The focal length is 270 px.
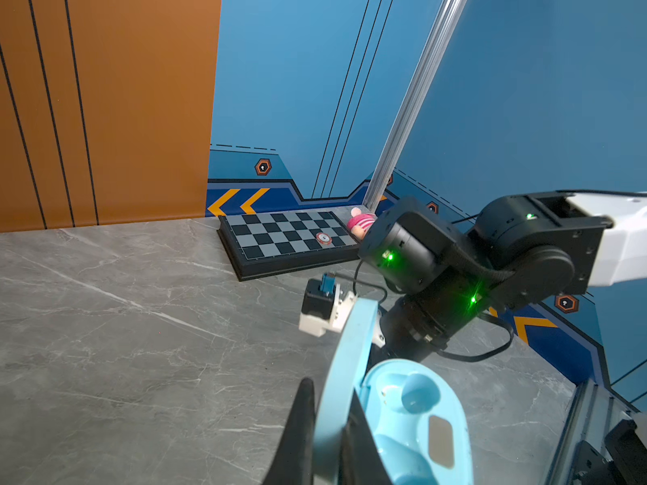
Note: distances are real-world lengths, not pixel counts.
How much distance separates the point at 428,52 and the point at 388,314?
0.790 m

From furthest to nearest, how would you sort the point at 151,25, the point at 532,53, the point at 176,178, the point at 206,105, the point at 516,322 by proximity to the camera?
the point at 516,322 > the point at 532,53 > the point at 176,178 > the point at 206,105 > the point at 151,25

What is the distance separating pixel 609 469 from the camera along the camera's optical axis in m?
0.372

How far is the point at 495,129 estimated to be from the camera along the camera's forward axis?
2.287 feet

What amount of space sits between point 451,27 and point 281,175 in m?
0.608

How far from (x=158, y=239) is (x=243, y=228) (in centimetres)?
16.1

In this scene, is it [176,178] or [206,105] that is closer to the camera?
[206,105]

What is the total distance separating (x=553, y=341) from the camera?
65.9 centimetres

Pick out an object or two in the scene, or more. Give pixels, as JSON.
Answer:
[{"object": "open pale-blue pebble-shaped case", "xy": [409, 402]}]

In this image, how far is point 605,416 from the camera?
1.773 ft

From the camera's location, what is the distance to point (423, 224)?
224mm

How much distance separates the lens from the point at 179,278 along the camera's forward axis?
480mm

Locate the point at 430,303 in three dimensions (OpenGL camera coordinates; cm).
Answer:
(10.2, -5.4, -25.7)

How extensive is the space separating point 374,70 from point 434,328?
0.688m

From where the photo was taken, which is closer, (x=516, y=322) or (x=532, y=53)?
(x=532, y=53)

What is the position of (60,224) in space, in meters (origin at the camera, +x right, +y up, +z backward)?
(-0.486, 0.031, -0.506)

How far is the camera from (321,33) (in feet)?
1.937

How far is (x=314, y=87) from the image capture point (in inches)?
25.62
